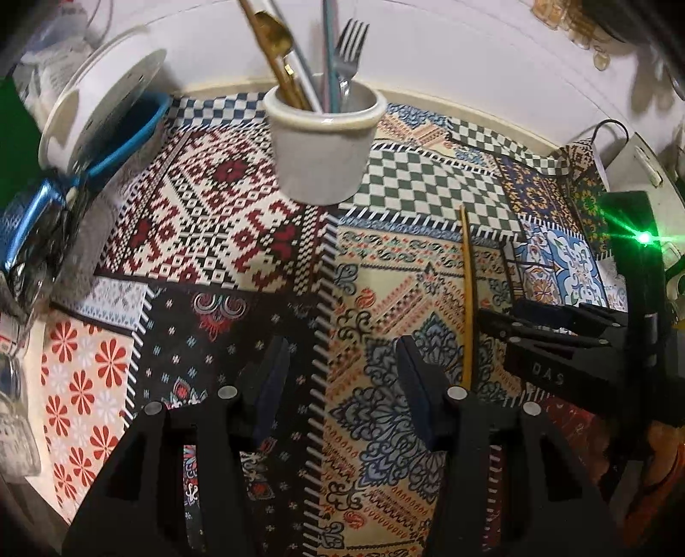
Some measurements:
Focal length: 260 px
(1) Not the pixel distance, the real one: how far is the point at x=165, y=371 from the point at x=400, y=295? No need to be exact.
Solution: Looks like 19 cm.
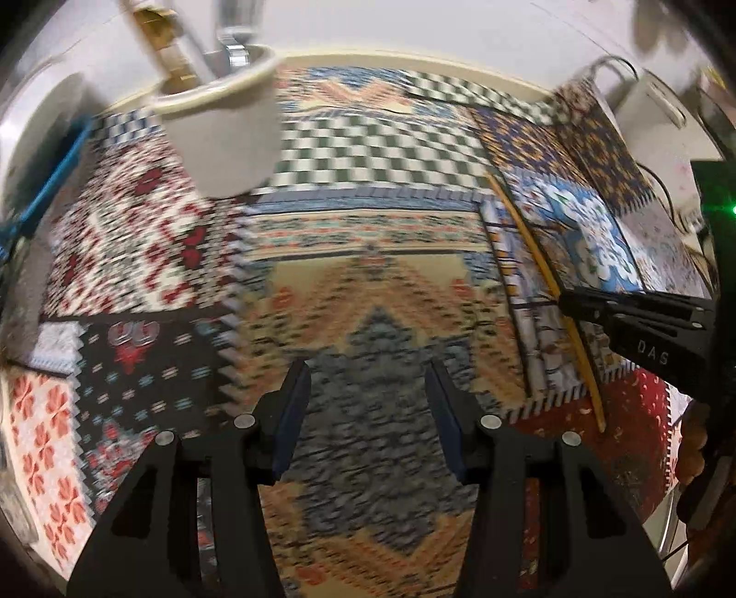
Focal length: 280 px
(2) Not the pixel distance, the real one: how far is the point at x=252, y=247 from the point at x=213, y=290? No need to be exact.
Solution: Looks like 4 cm.
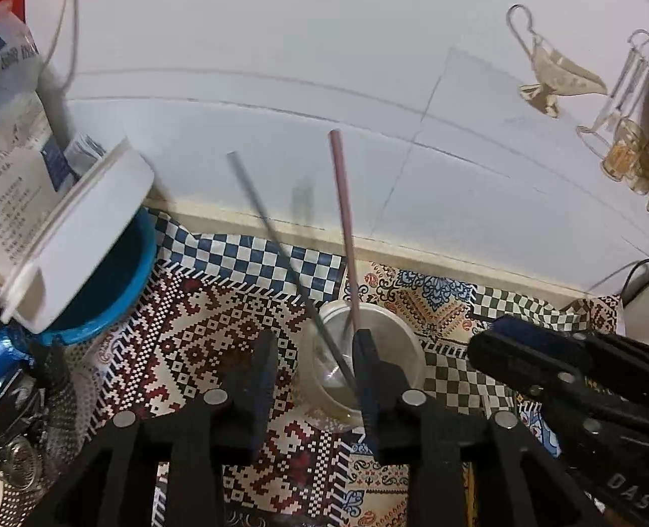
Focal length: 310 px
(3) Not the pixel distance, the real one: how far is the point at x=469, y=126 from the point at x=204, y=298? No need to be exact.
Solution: Looks like 31 cm.
